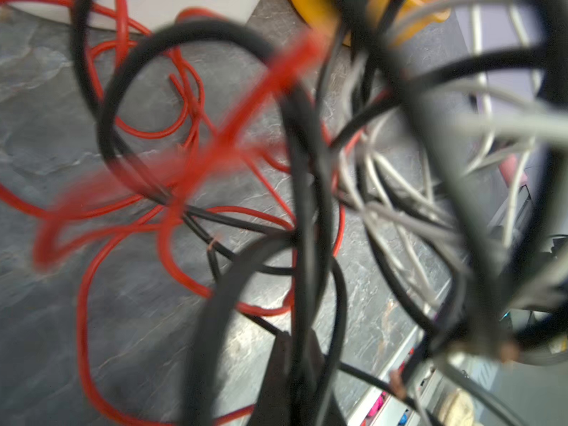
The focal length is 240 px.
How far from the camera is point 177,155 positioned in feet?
0.44

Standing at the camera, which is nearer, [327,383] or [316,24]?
[327,383]

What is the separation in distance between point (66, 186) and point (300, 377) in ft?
0.40

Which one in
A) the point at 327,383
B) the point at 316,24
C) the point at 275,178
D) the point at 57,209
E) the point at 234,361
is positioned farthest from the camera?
the point at 316,24

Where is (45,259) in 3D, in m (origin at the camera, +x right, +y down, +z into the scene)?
(-0.098, 0.018, 0.101)

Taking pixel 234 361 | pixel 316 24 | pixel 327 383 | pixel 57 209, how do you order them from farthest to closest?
1. pixel 316 24
2. pixel 234 361
3. pixel 57 209
4. pixel 327 383

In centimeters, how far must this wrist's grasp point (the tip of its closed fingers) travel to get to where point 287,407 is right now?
3.3

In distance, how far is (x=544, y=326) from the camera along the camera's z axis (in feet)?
0.24

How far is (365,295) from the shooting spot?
0.628ft

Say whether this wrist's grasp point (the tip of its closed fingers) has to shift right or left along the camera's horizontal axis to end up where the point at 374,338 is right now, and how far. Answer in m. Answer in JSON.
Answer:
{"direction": "right", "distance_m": 0.070}

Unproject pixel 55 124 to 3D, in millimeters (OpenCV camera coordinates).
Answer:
(-102, -37, 109)

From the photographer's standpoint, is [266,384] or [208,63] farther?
[208,63]

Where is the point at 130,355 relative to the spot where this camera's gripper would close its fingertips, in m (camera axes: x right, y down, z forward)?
(-0.071, 0.010, 0.016)

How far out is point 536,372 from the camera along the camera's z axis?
34.4 centimetres

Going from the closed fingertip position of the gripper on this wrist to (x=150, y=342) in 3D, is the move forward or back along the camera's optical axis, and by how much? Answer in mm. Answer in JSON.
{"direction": "forward", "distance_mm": 20}

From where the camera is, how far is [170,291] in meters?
0.12

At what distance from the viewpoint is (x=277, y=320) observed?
0.489 ft

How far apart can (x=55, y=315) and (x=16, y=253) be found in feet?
0.09

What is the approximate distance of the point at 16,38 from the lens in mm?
107

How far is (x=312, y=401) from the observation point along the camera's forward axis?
6.2 centimetres

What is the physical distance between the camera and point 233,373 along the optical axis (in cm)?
13.2

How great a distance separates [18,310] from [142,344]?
1.82 inches

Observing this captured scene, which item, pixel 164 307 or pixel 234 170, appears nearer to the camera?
pixel 164 307

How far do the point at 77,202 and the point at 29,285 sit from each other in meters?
0.03

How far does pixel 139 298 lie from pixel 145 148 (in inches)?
2.76

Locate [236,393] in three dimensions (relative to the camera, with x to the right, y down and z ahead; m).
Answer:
(-0.025, 0.090, 0.131)

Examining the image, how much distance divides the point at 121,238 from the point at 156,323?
4.2 cm
